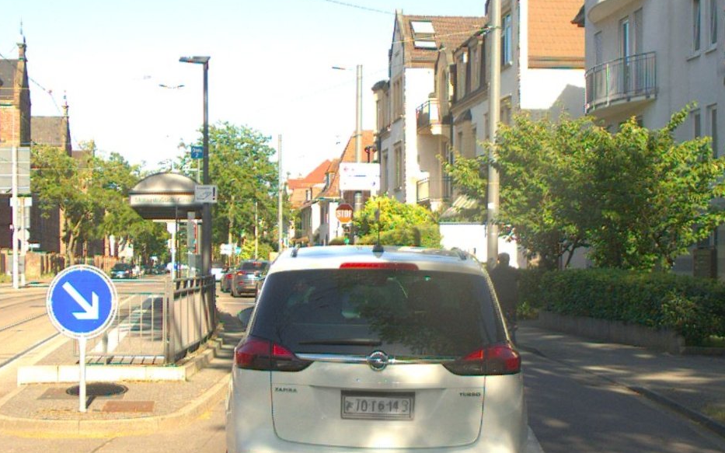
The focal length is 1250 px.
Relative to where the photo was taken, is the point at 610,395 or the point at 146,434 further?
the point at 610,395

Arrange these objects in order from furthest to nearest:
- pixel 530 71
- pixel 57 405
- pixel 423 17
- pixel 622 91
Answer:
pixel 423 17 > pixel 530 71 > pixel 622 91 > pixel 57 405

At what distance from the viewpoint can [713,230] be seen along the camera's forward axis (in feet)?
101

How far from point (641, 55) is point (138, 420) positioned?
2556cm

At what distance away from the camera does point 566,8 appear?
157 ft

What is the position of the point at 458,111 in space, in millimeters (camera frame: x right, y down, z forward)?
(4538, -5195, 59945)

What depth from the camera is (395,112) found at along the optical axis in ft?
223

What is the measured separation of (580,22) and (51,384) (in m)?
29.1

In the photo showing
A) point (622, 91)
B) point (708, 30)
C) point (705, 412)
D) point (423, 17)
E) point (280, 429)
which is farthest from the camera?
point (423, 17)

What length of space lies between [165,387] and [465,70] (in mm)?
46710

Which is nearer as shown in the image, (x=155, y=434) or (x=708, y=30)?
(x=155, y=434)

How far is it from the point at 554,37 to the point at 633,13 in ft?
42.2

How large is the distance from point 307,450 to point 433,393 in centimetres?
76

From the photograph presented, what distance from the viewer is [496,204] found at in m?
31.8

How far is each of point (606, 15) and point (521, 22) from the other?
10826mm

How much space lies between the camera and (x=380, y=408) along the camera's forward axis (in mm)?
6868

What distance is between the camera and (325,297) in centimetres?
695

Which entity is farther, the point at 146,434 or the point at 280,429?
the point at 146,434

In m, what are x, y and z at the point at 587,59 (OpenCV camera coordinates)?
(6.83, -4.85, 38.59)

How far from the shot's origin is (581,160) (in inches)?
1095

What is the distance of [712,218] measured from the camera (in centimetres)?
2647

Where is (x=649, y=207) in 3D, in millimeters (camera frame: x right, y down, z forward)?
(6221, -404, 27528)

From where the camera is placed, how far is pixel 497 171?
3198 centimetres
